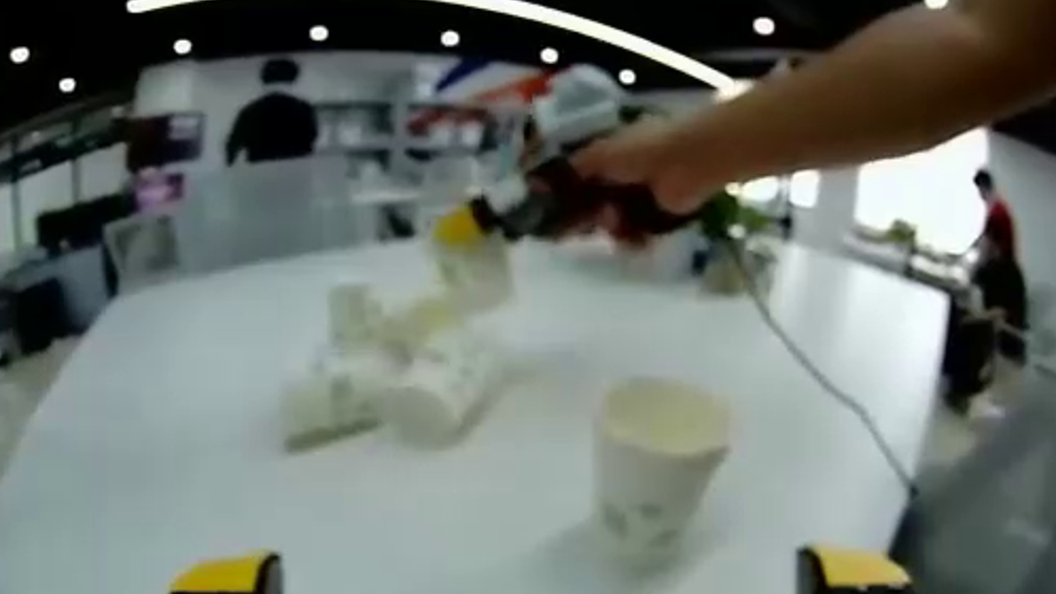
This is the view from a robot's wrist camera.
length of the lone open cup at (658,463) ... 90 millimetres.
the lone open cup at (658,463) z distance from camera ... 191 millimetres.
